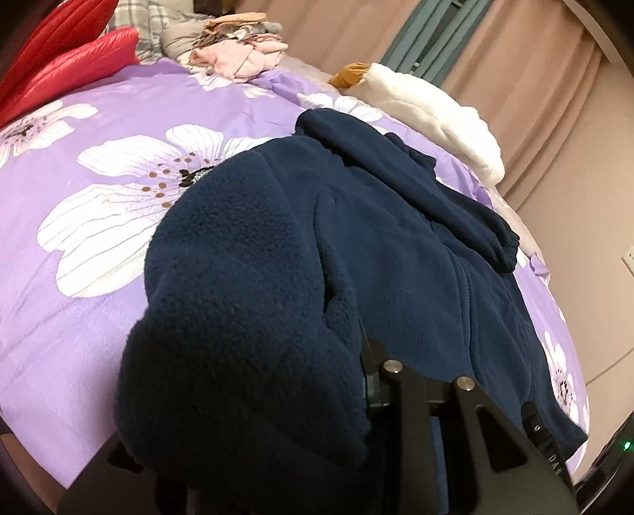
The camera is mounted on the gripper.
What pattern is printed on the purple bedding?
It is printed with large white flowers that have dark centers.
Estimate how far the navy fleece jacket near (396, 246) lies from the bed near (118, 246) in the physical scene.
Estimated: 17.1 cm.
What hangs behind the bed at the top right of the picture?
Beige curtains hang there, with a blue-green section between them.
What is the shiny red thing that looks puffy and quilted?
It looks like a padded red garment, such as a puffer jacket.
